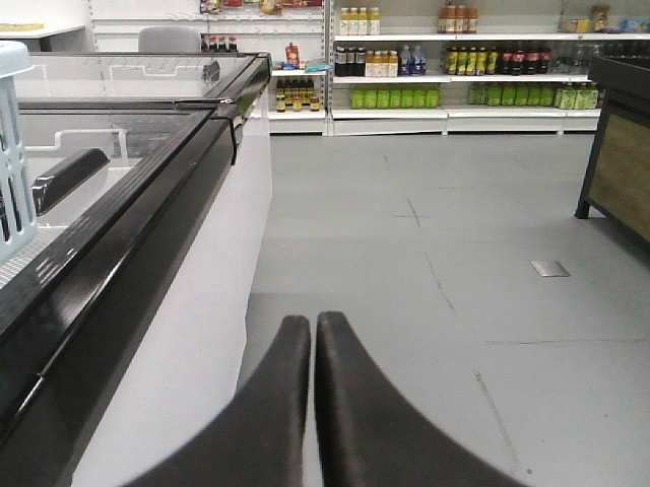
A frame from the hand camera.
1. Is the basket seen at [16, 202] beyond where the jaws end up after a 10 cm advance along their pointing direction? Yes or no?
Yes
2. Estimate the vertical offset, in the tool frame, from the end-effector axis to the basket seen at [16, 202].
Down 5.6 cm
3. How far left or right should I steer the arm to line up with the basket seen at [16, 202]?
Left 22.1 cm
